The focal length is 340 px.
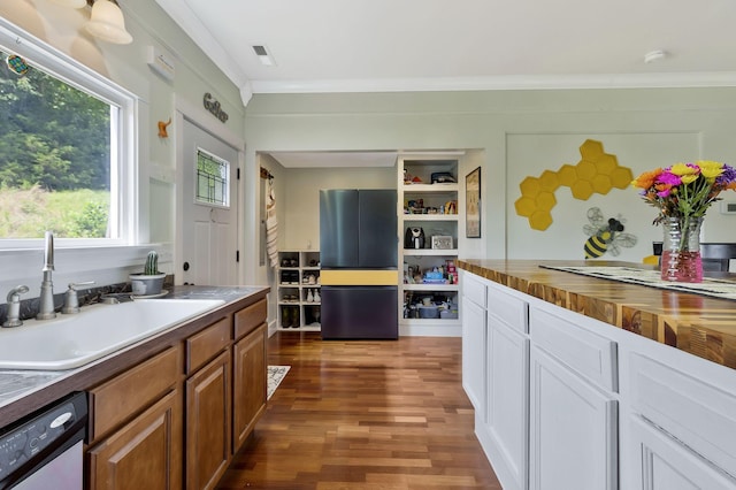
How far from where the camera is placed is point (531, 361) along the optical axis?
1.21 meters

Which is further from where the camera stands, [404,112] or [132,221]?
[404,112]

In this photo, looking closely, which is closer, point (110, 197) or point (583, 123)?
point (110, 197)

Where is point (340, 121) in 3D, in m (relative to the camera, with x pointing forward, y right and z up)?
(3.25, -0.26, 1.18)

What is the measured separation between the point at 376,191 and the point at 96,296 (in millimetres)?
2844

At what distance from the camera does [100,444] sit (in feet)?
2.66

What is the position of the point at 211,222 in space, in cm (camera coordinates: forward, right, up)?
(265, -122, 17)

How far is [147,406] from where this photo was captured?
0.99 metres

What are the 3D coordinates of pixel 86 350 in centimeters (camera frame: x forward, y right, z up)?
(122, -101, -38)

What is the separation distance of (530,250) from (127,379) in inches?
128

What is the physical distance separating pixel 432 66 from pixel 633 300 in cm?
271

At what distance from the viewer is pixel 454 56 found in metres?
2.77

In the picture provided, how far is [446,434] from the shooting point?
1.99 m

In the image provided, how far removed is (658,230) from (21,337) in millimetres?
4348

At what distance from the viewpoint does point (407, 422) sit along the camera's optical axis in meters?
2.11

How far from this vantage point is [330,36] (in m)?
2.46

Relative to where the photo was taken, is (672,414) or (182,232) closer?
(672,414)

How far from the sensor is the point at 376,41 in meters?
2.53

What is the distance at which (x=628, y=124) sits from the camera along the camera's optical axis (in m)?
3.17

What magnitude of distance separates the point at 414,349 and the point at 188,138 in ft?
9.03

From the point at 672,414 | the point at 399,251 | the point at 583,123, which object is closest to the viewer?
the point at 672,414

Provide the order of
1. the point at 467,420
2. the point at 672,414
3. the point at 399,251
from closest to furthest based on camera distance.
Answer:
the point at 672,414
the point at 467,420
the point at 399,251

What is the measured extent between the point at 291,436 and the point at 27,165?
1.78 m
